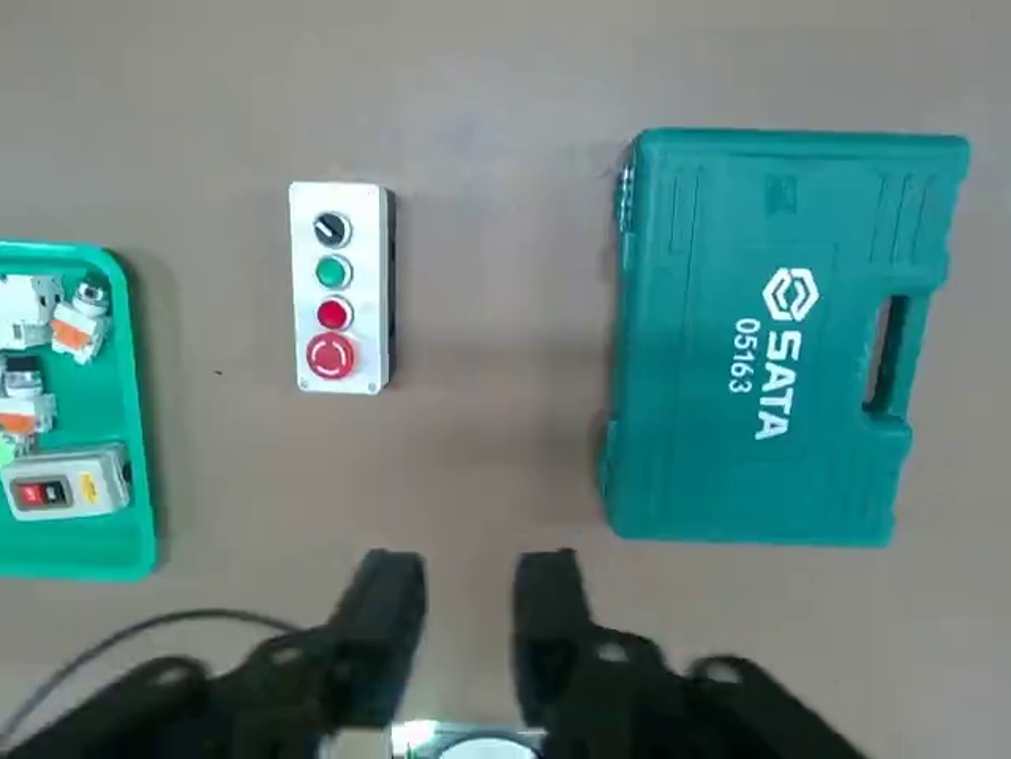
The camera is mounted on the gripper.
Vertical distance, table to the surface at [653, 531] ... 7.4 cm.
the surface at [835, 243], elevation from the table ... 7.3 cm.
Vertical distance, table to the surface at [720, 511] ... 7.4 cm.
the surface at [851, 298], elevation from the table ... 7.3 cm.
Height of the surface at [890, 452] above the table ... 7.1 cm.
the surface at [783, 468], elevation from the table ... 7.3 cm.
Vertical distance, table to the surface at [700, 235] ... 7.2 cm.
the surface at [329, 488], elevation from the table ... 0.0 cm.
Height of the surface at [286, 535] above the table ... 0.0 cm.
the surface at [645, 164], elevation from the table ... 6.5 cm.
